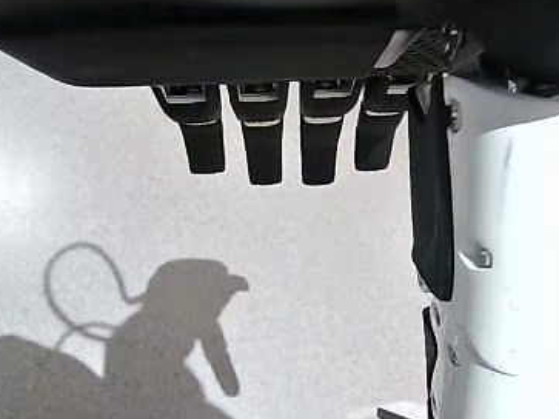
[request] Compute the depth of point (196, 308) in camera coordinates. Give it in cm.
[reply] 56.4
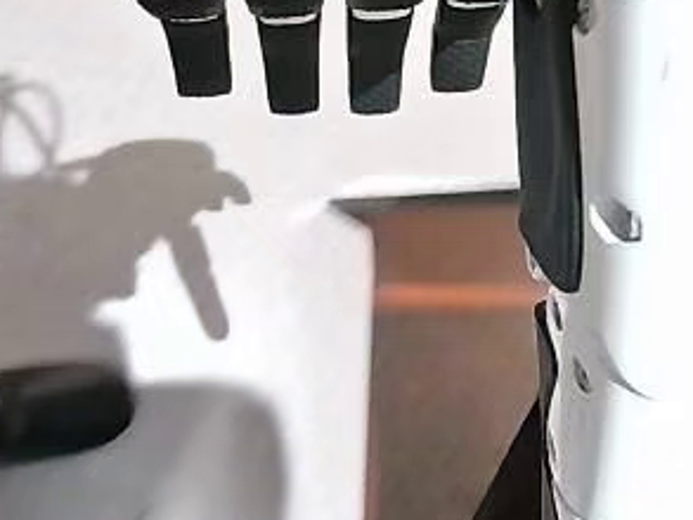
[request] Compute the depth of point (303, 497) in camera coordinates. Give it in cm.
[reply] 57.4
